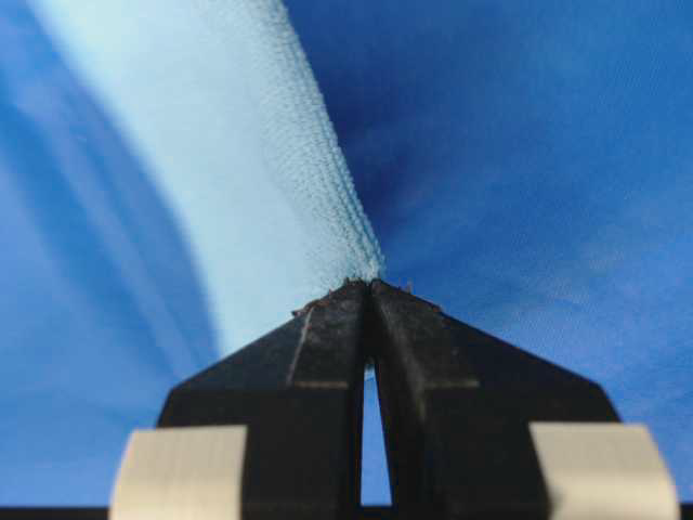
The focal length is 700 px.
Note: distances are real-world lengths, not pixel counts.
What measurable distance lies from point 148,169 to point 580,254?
17.7 cm

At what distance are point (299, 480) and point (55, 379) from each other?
9.87 inches

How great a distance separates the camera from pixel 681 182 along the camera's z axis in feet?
0.90

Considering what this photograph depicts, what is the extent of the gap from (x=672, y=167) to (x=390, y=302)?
19.3 cm

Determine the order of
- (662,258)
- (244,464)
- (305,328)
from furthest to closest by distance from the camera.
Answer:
(662,258), (305,328), (244,464)

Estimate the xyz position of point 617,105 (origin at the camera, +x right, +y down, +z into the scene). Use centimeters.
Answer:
(10.8, -6.5, 27.6)

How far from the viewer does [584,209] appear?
278mm

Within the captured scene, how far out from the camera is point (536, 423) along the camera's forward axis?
7.9 cm

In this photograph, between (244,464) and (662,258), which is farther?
(662,258)

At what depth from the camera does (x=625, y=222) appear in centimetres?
27.6

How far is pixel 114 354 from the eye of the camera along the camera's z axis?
29.5cm

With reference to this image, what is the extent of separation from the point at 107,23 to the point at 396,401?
21.9 centimetres

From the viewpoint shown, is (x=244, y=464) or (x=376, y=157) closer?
(x=244, y=464)

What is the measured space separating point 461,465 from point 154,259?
0.774ft

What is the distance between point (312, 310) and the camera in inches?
4.92

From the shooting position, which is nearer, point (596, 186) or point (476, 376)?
point (476, 376)

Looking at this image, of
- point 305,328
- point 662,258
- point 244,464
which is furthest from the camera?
point 662,258

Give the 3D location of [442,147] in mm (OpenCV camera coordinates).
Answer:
(40, -49, 282)

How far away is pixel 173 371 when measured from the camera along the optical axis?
0.964 feet

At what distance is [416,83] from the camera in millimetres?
282

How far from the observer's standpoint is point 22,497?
11.63 inches

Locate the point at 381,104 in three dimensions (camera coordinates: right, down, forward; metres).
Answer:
(0.016, -0.067, 0.283)

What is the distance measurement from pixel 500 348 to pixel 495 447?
0.092 feet
